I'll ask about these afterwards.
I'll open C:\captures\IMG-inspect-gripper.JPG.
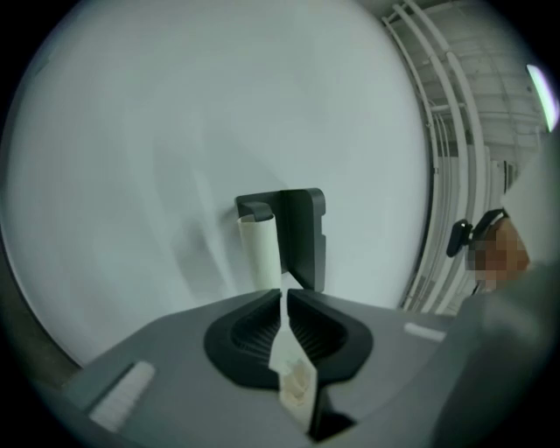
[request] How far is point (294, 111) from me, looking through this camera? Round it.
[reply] 20 cm.
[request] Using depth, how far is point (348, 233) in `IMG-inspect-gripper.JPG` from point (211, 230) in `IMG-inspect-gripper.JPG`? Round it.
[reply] My estimate is 28 cm.
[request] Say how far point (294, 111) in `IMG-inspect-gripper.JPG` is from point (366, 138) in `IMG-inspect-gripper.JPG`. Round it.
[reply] They're about 19 cm apart.
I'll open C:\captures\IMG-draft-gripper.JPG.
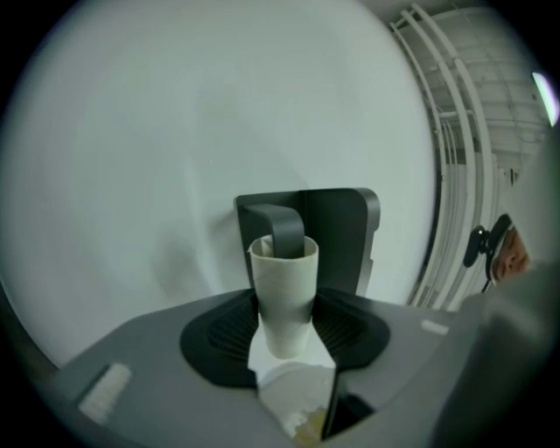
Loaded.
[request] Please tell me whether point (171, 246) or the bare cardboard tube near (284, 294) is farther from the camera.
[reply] Point (171, 246).
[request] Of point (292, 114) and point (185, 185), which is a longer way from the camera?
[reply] Point (292, 114) is the farther one.
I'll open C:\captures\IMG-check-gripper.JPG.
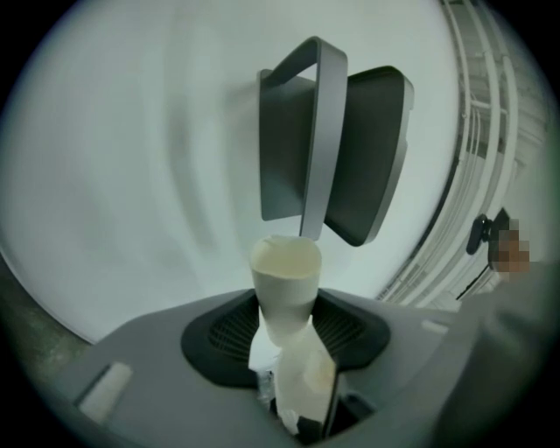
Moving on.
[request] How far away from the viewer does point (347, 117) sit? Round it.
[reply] Roughly 10 cm from the viewpoint.
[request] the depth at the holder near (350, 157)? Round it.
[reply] About 11 cm from the camera.
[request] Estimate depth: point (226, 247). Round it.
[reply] 16 cm from the camera.
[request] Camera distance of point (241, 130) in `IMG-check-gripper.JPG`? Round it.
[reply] About 11 cm.
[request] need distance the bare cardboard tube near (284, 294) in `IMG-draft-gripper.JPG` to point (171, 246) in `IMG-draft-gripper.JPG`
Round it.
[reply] About 13 cm apart.
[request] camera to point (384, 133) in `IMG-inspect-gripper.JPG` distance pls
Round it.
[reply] I'd estimate 28 cm.
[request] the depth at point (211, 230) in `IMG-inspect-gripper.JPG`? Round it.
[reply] 20 cm or so.
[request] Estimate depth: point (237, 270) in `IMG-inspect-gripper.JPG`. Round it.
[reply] 22 cm or so.
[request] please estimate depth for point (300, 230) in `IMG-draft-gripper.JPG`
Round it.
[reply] Estimated at 7 cm.
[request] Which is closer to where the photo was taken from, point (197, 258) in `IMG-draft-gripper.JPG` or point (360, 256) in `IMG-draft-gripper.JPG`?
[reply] The nearer one is point (360, 256) in `IMG-draft-gripper.JPG`.
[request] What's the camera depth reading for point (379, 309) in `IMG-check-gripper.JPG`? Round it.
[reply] Point (379, 309) in `IMG-check-gripper.JPG` sits about 6 cm away.
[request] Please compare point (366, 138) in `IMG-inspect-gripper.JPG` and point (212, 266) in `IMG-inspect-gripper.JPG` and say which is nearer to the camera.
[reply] Pretty sure it's point (212, 266) in `IMG-inspect-gripper.JPG`.
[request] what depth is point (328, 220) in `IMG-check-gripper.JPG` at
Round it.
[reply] The camera is 16 cm from point (328, 220) in `IMG-check-gripper.JPG`.
